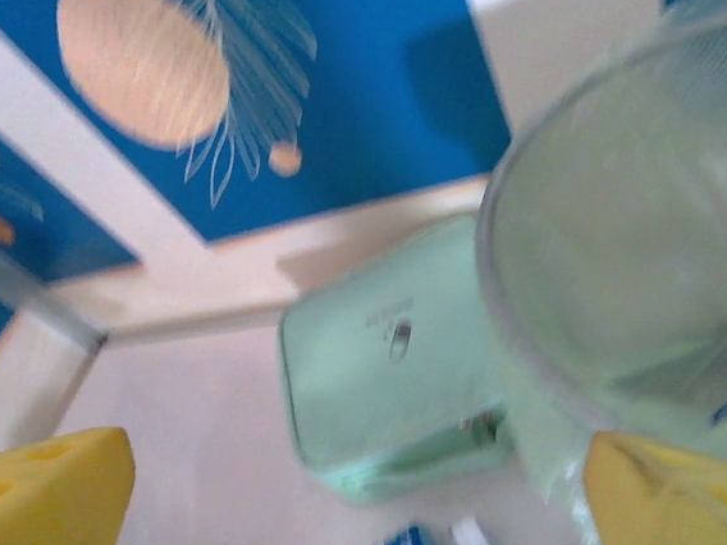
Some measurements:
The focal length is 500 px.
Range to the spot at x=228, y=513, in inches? 21.4
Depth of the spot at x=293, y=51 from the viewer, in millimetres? 434
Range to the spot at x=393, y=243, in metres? 0.605
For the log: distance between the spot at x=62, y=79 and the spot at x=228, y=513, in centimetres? 48.8
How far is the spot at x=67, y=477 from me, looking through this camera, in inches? 2.9
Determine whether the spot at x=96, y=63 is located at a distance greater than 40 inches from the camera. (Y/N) N
